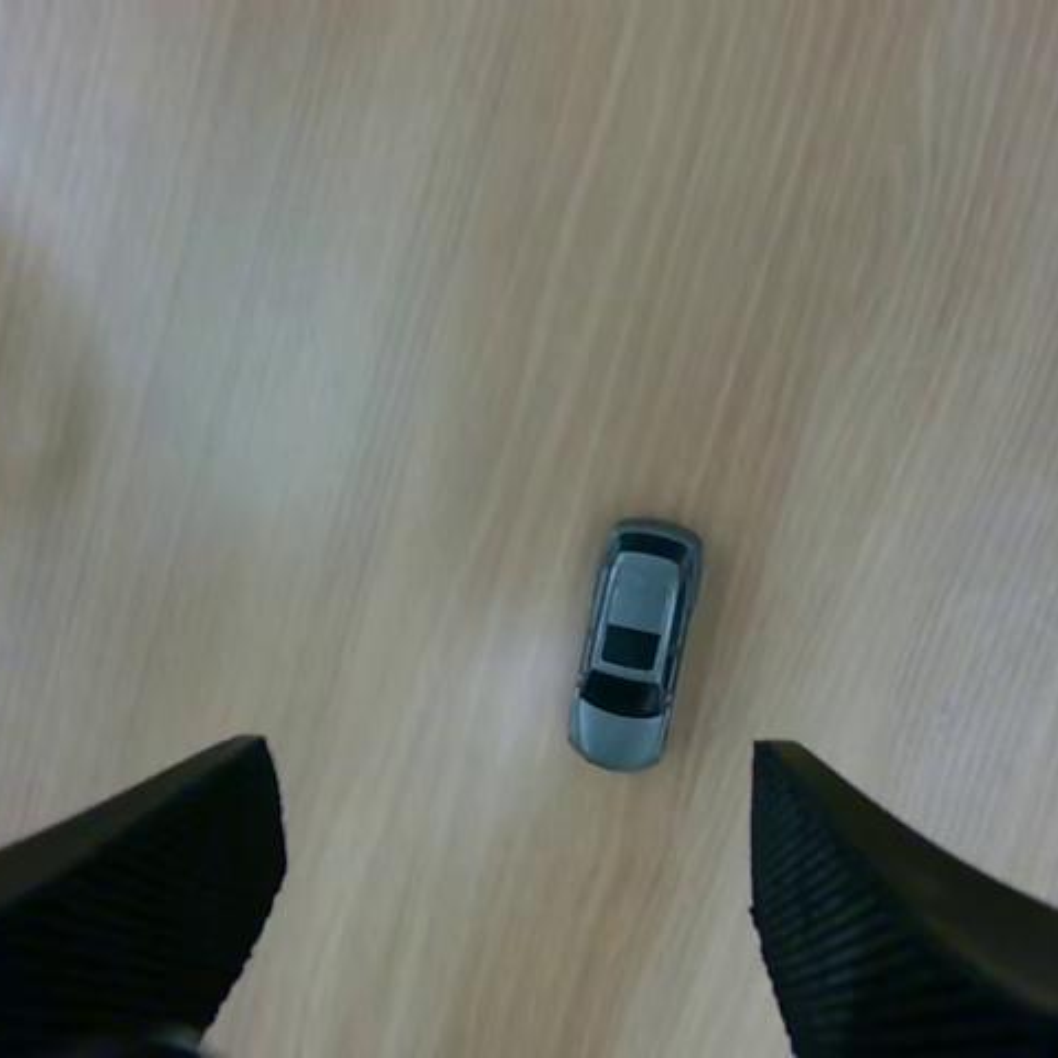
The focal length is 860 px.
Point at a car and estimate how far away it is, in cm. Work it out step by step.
Pixel: (653, 563)
Edges: (607, 769), (661, 523)
Apparent size = √((661 − 607)² + (769 − 523)²) = 252 px
Real size ≈ 6.8 cm
Depth = focal length × real size / apparent size = 860 × 6.8 / 252 = 23.2 cm
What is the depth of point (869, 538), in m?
0.24
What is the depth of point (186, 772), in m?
0.10
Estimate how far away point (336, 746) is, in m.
0.25
